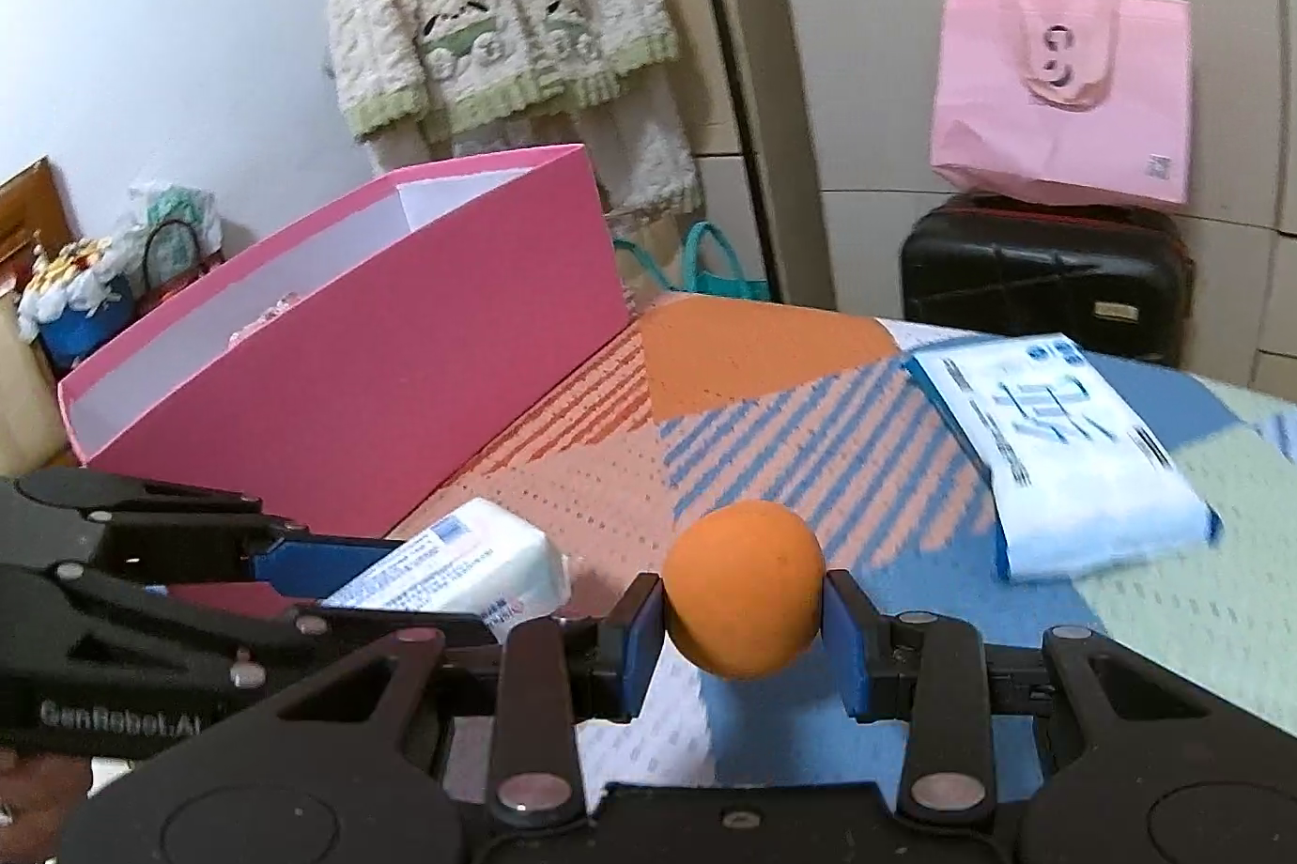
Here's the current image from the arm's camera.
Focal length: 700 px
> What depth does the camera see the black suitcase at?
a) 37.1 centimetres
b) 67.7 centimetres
b)
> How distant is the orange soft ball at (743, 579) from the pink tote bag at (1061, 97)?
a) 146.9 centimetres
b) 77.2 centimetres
b)
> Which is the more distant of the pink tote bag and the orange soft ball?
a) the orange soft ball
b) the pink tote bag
b)
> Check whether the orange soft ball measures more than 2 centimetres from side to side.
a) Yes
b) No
a)
